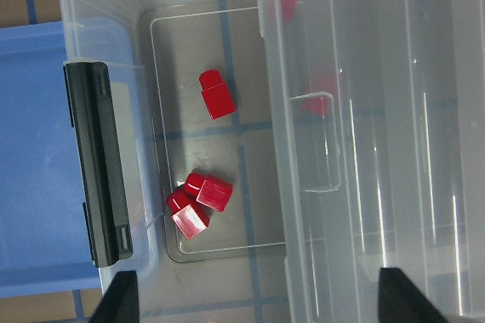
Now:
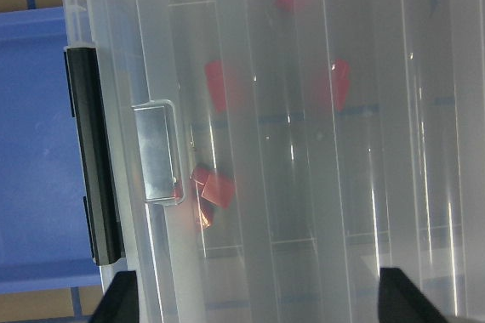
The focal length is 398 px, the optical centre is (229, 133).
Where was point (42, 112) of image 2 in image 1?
[43, 122]
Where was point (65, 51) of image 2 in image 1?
[65, 66]
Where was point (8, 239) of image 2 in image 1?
[11, 244]
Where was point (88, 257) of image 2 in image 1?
[88, 261]
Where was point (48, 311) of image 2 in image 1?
[51, 314]
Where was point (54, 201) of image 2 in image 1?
[56, 207]
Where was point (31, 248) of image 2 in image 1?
[34, 253]
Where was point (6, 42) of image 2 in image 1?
[8, 54]
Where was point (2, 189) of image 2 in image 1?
[6, 196]
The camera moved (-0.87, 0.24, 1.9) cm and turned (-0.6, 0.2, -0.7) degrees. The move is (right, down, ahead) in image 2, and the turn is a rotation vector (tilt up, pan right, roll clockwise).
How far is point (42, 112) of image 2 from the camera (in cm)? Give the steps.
In image 1: (43, 122)
Lens distortion: small
With the camera's turn undone = (43, 122) rotated by (0.6, -0.2, 0.7) degrees = (41, 116)
Parallax in y = 116 − 112 = 4 px, too small to triangulate
Depth ≈ 49.1 cm
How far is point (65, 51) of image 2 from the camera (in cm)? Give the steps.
In image 1: (65, 66)
Lens distortion: small
With the camera's turn undone = (65, 66) rotated by (0.6, -0.2, 0.7) degrees = (64, 60)
Parallax in y = 60 − 51 = 9 px, too small to triangulate
Depth ≈ 27.8 cm
